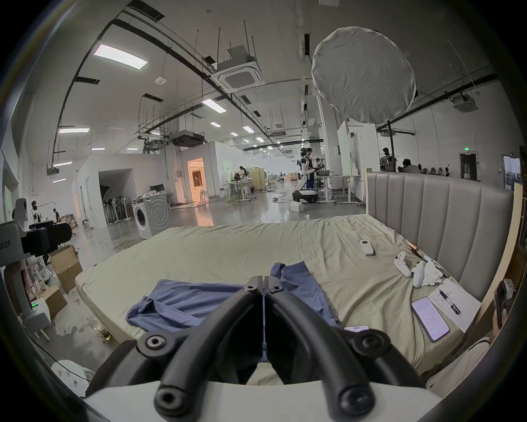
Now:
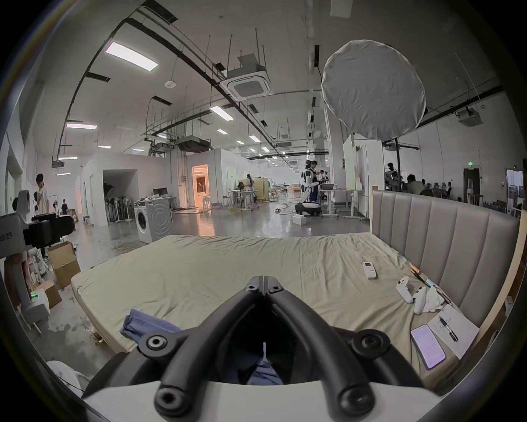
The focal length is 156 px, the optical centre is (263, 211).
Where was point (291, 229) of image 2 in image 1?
[290, 216]
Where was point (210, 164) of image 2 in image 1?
[205, 158]
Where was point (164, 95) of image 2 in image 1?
[155, 92]
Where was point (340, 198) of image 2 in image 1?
[336, 185]
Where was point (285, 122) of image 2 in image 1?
[278, 111]
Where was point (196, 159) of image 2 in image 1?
[190, 153]
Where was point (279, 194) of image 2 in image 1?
[275, 183]
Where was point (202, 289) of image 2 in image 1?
[204, 273]
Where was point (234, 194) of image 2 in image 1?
[231, 186]
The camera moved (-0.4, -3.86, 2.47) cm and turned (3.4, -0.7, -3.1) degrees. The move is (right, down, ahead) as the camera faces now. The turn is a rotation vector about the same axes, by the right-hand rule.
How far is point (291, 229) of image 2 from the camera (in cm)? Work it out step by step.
Match in image 1: (290, 216)
Lens distortion: small
Without the rotation = (290, 216) rotated by (-3.4, 0.7, 3.1) degrees = (292, 227)
Shift in y = 227 - 229 = -2 px, too small to triangulate
Depth ≈ 312.7 cm
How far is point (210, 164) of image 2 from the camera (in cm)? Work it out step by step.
Match in image 1: (205, 158)
Lens distortion: too large to triangulate
Depth ≈ 738.0 cm
